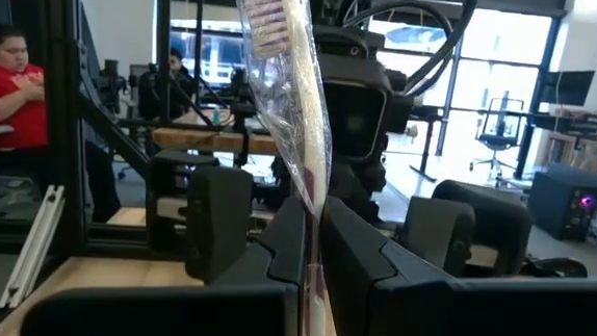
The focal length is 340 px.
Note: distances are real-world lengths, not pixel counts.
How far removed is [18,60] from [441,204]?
2.543 m

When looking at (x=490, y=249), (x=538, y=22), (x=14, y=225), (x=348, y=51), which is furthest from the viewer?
(x=538, y=22)

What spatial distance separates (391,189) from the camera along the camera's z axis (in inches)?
131.76

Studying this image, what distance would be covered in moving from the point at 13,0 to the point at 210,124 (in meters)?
2.571

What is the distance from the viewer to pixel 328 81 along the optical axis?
17.3 centimetres

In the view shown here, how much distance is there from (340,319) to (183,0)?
3.835 m

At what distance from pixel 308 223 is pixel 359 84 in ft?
0.328

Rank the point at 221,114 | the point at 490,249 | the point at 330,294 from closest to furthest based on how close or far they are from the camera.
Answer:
the point at 330,294, the point at 490,249, the point at 221,114

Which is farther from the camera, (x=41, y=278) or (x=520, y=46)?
(x=520, y=46)

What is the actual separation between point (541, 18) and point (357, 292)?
5487 mm

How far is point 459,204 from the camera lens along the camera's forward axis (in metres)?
0.149

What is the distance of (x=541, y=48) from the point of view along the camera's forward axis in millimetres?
4317

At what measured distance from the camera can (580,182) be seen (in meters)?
2.730

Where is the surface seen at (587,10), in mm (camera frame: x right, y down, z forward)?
(3283, -1788, 3900)

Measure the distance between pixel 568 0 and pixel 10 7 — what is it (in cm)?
592.3

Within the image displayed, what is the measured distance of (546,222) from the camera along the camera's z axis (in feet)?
9.365

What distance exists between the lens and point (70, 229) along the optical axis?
0.451 metres

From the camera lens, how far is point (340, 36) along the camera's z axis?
212 millimetres

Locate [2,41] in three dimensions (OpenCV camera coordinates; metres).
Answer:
(-1.701, -0.728, 1.835)

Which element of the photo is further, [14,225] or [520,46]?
[520,46]

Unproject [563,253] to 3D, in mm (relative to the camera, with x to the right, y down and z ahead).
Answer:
(1910, 616, 2515)

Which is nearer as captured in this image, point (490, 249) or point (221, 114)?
point (490, 249)

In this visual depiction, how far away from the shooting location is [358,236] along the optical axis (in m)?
0.078
